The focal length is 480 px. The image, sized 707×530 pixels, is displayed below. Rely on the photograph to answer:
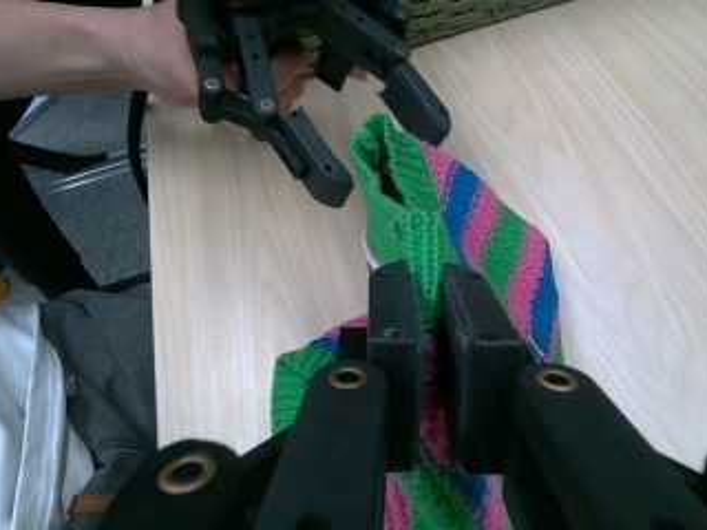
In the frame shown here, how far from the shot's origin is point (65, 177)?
1.334 metres

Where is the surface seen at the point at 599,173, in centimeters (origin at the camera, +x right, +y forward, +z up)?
(14.2, 26.9, 5.3)

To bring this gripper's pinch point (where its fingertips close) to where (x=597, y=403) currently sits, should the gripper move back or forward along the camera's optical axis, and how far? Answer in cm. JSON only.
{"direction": "back", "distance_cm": 5.0}

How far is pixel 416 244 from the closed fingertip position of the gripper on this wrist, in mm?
14

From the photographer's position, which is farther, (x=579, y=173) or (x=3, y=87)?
(x=3, y=87)

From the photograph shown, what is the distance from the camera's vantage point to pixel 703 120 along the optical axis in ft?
0.899

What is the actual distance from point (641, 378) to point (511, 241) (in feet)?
0.282

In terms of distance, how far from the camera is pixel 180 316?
0.275 metres

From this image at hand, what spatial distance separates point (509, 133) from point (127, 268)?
3.444 feet

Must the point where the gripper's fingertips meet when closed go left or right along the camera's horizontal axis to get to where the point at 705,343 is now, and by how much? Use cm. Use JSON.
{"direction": "right", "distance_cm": 14.8}

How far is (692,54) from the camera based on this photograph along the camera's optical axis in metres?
0.302

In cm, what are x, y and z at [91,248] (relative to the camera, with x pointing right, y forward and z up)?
(-63.3, 118.8, 4.0)

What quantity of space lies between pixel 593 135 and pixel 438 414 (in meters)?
0.254

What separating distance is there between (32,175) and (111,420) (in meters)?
1.298

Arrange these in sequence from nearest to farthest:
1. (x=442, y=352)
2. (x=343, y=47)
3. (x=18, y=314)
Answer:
1. (x=442, y=352)
2. (x=343, y=47)
3. (x=18, y=314)

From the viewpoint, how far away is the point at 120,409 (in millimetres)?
356

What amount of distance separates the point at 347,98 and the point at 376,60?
0.389 ft

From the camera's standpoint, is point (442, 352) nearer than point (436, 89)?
Yes

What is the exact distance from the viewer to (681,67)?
11.74 inches

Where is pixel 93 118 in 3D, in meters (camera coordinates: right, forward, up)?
(-0.764, 1.444, 0.434)

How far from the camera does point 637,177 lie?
0.864ft

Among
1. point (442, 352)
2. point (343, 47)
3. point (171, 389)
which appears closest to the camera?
point (442, 352)

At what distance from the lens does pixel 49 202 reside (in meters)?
1.297

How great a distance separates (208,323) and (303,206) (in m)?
0.089

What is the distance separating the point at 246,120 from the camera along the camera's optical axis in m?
0.202

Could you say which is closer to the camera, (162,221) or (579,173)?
(579,173)

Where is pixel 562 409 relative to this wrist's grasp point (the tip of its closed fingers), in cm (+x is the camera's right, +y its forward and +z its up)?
(1.3, -5.1, -1.2)
